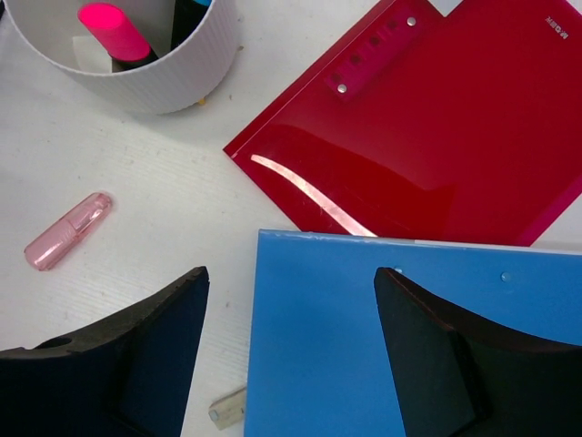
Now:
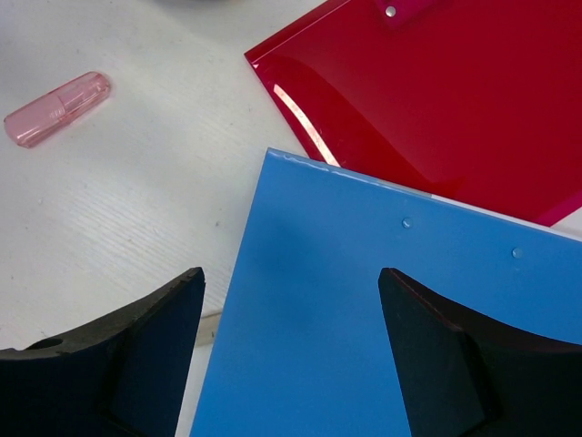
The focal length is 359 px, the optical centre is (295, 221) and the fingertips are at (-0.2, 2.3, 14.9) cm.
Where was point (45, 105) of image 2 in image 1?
[57, 230]
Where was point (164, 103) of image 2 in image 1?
[160, 206]
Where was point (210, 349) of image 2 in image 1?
[242, 424]
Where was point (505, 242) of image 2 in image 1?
[492, 269]
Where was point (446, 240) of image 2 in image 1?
[438, 279]
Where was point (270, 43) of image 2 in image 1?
[244, 135]
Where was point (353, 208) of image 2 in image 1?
[347, 266]
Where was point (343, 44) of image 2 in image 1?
[307, 122]
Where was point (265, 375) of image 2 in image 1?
out of view
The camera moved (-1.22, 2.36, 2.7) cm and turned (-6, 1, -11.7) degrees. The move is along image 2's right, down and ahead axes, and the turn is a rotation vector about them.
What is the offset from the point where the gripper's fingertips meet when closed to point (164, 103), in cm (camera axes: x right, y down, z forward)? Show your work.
Match in image 1: (160, 206)
Lens distortion: small
Corrected for the turn = (160, 206) rotated by (6, -1, 11.7) degrees = (161, 140)
Parallax in y = 140 − 103 = 37 px
Pixels from centre = 140 − 221 = -81 px
Depth = (focal length × move down − pixels from centre × move ahead) / parallax = (359 × 2.36 − (-81) × 2.7) / 37 = (847.24 − (-218.7)) / 37 = 1065.94 / 37 = 28.8 cm
Right of the camera ≈ -10.7 cm
Down from the camera ≈ -9.6 cm
Offset = (right, down, depth) − fingertips = (-10.7, -9.6, 28.8) − (-0.2, 2.3, 14.9) = (-10.5, -11.9, 13.9) cm
Between the fingers? no
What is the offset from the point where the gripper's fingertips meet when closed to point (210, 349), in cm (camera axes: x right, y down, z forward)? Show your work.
Match in image 1: (242, 424)
Lens distortion: small, but there's too little parallax to triangulate reliably
Depth by eye ≈ 28.4 cm
Right of the camera = (x − centre x) × depth / focal length = (210 − 295) × 28.4 / 359 = -6.7 cm
Down from the camera = (y − centre y) × depth / focal length = (349 − 221) × 28.4 / 359 = 10.1 cm
Offset = (right, down, depth) − fingertips = (-6.7, 10.1, 28.4) − (-0.2, 2.3, 14.9) = (-6.5, 7.8, 13.5) cm
Between the fingers? no
